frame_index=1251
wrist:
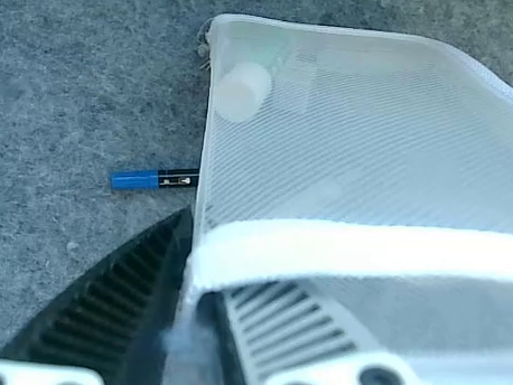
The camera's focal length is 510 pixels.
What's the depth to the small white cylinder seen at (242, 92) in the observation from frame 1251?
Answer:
260 mm
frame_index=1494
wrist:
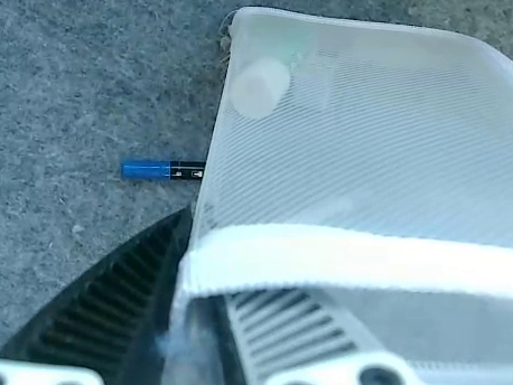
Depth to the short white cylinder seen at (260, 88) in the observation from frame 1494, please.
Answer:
254 mm
